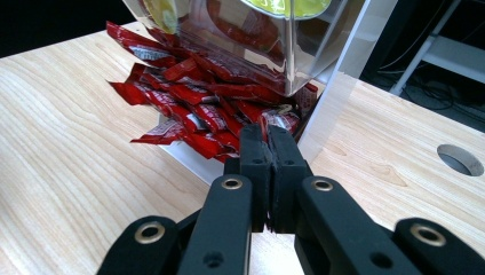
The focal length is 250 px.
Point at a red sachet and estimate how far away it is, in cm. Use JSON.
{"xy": [167, 133], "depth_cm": 14.8}
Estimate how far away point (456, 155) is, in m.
0.32
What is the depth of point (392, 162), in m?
0.28
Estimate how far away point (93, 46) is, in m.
0.39
